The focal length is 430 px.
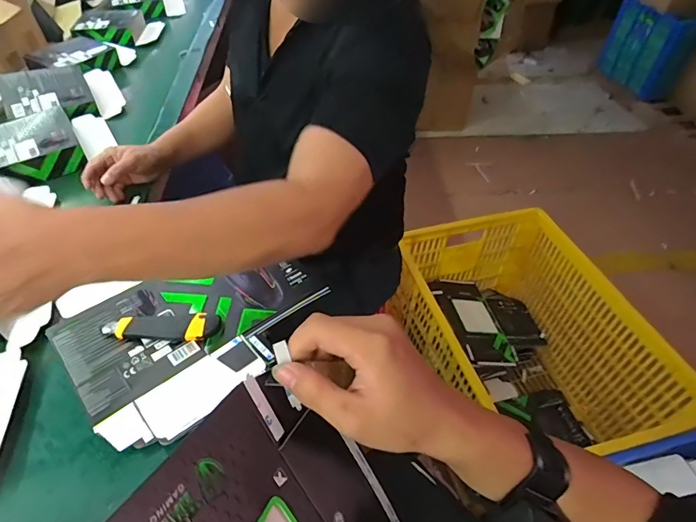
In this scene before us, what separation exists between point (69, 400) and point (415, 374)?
0.483 m

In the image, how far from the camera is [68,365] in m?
0.559

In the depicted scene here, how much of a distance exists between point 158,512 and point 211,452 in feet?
0.136

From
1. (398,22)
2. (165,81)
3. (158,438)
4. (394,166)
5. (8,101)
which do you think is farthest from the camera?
(165,81)

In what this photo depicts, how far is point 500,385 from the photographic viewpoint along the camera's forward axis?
1399 mm

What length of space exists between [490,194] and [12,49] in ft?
6.827

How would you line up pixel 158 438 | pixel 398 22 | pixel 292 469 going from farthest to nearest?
pixel 398 22 > pixel 158 438 > pixel 292 469

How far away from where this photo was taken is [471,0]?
1.877 meters

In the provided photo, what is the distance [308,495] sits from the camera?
0.289 meters

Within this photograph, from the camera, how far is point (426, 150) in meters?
2.140

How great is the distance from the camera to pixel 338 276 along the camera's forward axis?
2.795ft

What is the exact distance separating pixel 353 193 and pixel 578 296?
41.03 inches

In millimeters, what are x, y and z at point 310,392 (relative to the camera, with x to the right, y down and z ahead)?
(-25, 87, 285)

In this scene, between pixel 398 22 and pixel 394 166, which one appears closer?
pixel 398 22

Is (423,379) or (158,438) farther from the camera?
(158,438)

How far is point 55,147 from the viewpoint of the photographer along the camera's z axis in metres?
0.845

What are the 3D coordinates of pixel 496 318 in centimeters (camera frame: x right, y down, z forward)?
(47.9, 18.8, 144.0)

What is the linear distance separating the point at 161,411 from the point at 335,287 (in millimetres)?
412

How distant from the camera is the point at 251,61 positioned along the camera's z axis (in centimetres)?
74.4

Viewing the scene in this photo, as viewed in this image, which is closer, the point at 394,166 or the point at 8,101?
the point at 394,166

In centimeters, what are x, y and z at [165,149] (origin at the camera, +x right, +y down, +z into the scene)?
(-35.4, -21.6, 82.1)

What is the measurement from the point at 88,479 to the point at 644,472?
103.3cm

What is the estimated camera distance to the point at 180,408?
52.4 cm
